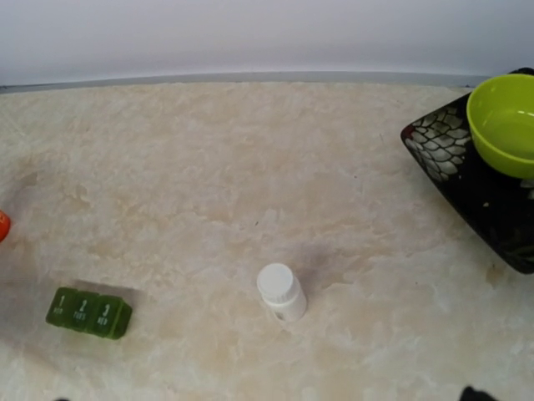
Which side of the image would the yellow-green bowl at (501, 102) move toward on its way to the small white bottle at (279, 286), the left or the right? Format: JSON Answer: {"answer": "left"}
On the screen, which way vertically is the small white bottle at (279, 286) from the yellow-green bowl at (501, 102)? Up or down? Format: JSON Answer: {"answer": "down"}
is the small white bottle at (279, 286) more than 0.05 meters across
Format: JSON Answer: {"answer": false}
